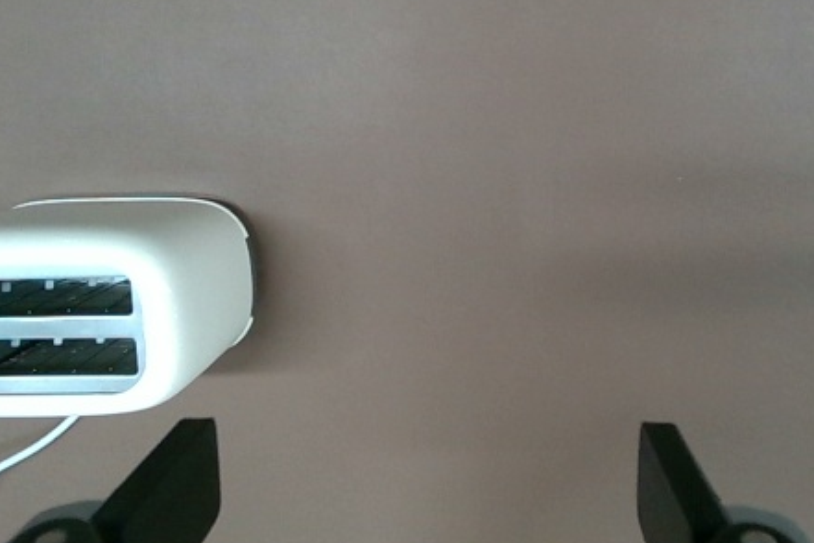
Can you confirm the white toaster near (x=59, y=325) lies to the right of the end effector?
No
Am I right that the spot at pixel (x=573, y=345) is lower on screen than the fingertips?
No
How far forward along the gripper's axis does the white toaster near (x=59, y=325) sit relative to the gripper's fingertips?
~323 mm
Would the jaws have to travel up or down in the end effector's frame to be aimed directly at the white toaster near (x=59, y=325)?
Down
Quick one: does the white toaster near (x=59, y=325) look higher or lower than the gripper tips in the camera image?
Higher
